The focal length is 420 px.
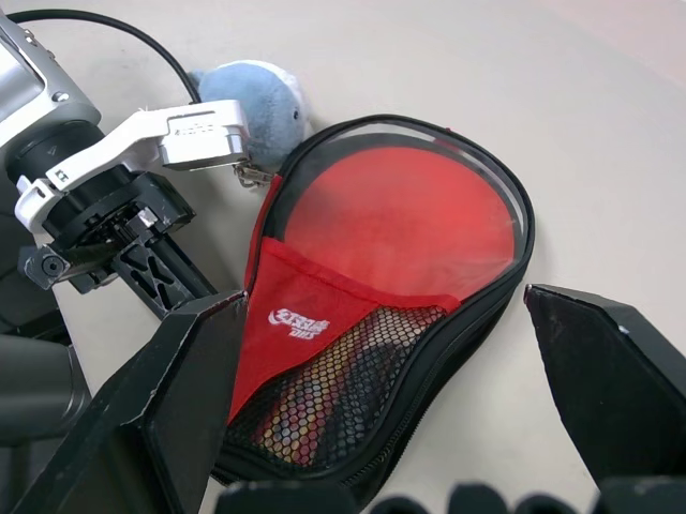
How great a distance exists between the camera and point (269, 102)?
0.881ft

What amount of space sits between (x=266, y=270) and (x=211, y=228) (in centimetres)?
5.4

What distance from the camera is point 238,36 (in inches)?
15.66

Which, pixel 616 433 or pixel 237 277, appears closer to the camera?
pixel 616 433

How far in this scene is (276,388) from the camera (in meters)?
0.209

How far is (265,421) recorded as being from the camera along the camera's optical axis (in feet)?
0.649

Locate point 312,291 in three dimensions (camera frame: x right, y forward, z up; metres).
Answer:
(-0.015, 0.246, -0.020)

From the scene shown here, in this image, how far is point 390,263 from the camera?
26.5 cm

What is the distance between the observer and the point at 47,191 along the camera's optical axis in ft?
0.581

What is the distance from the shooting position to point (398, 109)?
14.14 inches

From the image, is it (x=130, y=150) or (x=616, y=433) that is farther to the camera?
(x=130, y=150)

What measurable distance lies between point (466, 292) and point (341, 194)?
105mm

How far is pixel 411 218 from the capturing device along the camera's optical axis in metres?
0.285

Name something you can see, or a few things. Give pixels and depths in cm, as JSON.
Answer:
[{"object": "small blue-grey soft toy", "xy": [264, 107], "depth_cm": 26.8}]

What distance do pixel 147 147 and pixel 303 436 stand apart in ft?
0.490

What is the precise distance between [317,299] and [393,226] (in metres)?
0.076

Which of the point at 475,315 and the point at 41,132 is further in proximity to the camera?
the point at 475,315

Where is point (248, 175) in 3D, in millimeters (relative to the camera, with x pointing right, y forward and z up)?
(-60, 286, 56)
